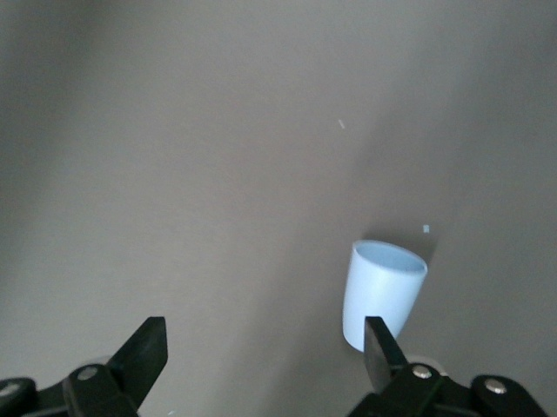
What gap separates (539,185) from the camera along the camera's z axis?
0.370 m

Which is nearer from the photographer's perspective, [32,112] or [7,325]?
[32,112]

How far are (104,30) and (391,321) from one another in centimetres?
44.9

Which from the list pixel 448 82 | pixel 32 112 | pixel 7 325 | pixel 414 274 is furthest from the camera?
pixel 7 325

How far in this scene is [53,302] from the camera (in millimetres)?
435

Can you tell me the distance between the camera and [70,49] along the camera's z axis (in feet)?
1.259

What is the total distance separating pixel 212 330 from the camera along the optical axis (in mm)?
425

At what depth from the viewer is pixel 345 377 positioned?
16.57 inches

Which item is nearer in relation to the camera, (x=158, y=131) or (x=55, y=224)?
(x=158, y=131)

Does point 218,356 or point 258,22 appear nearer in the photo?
point 258,22

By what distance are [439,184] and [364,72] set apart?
151 mm

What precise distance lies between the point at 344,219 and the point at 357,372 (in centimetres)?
19.6

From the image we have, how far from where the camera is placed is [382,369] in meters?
0.119

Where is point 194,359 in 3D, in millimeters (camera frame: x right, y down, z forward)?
(-112, 194, 433)

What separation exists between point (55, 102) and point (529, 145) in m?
0.543

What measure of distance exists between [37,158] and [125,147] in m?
0.114

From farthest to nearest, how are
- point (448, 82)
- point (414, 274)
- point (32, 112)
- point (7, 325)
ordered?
point (7, 325) > point (32, 112) > point (448, 82) > point (414, 274)

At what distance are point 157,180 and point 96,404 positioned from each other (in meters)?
0.341

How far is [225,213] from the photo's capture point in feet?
1.314

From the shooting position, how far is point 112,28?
0.377m

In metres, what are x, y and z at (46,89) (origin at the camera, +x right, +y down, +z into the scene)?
(-0.276, -0.142, 0.393)

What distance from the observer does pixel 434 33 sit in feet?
1.163

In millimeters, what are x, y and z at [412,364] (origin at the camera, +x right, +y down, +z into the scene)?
(43, 51, 110)
